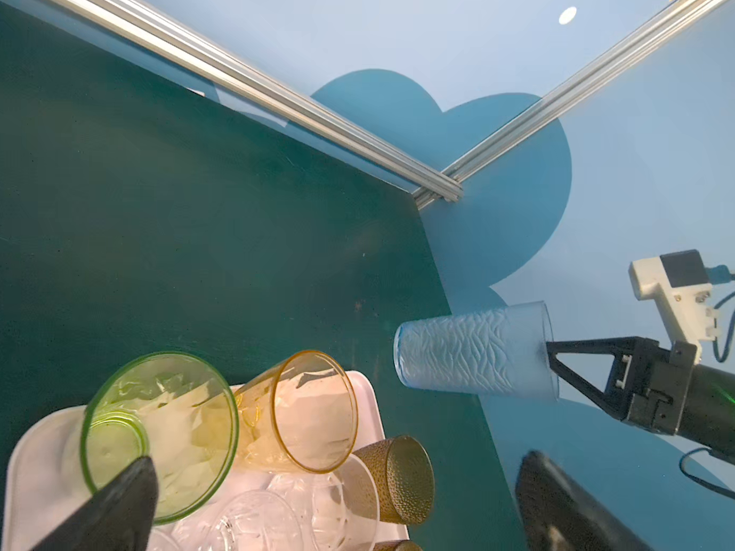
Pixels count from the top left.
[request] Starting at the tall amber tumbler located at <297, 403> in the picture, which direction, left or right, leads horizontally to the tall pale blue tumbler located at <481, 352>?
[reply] right
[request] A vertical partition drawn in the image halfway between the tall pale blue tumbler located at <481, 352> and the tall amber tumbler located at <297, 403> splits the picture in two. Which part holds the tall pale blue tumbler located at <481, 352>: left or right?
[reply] right
